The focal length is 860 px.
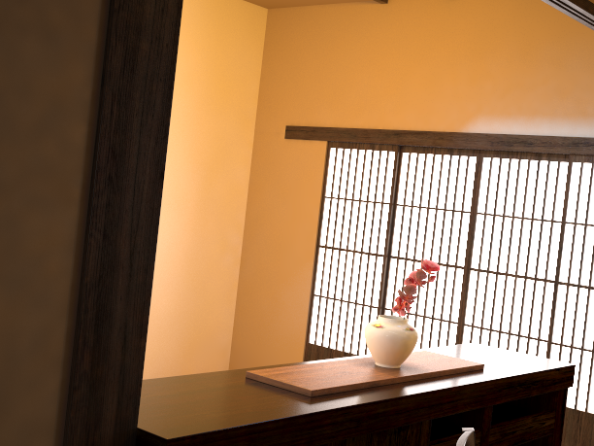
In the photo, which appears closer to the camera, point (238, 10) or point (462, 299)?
point (462, 299)

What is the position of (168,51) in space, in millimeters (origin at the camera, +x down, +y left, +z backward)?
(-383, 287, -1944)

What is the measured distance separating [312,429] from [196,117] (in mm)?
4657

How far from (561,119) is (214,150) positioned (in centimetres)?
276

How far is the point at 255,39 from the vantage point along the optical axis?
7046 millimetres

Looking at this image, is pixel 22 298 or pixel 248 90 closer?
pixel 22 298

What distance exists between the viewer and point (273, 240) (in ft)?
22.8

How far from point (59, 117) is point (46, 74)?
0.09 meters

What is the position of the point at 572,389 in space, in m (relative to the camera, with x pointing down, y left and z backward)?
(1.38, -2.28, -7.03)

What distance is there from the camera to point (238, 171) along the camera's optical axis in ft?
23.1

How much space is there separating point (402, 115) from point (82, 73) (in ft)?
14.9

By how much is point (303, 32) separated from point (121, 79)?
514 centimetres

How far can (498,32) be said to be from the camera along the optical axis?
18.6 ft

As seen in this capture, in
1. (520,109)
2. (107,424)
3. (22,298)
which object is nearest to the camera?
(22,298)

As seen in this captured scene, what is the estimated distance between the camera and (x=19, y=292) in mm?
1751

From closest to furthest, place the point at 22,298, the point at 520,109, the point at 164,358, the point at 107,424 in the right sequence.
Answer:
the point at 22,298
the point at 107,424
the point at 520,109
the point at 164,358

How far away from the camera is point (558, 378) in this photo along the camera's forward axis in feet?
11.3

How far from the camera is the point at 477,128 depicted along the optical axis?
5.74 metres

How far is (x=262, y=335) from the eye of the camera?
6.96 meters

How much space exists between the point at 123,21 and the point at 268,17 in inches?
213

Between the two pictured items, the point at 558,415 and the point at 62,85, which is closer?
the point at 62,85

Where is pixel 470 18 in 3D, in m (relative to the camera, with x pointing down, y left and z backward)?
(-1.39, -1.18, -5.82)

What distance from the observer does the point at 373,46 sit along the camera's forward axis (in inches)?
250
